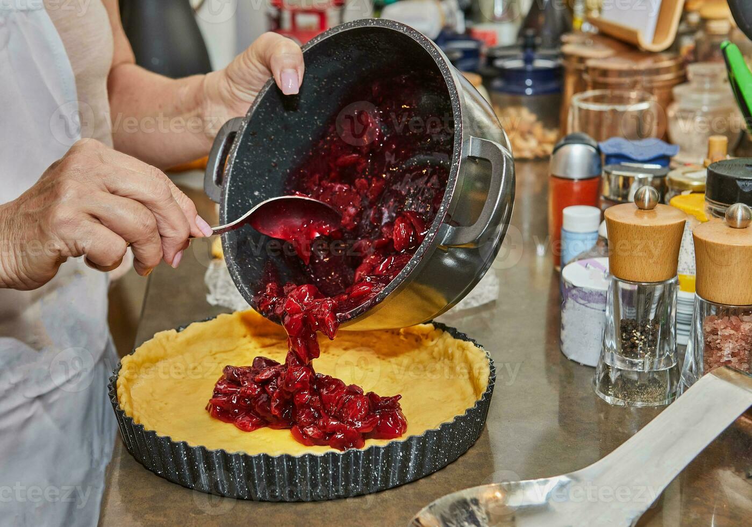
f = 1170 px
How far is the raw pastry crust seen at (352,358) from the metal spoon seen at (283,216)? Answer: 12.6 centimetres
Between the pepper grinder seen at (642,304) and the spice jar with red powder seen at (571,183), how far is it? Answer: 26.6 centimetres
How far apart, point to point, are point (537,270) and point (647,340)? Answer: 27.9 centimetres
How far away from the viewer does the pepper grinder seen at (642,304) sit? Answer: 76.8 centimetres
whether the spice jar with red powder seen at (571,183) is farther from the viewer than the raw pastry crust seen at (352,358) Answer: yes
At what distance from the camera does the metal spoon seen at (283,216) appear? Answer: 80.6 centimetres
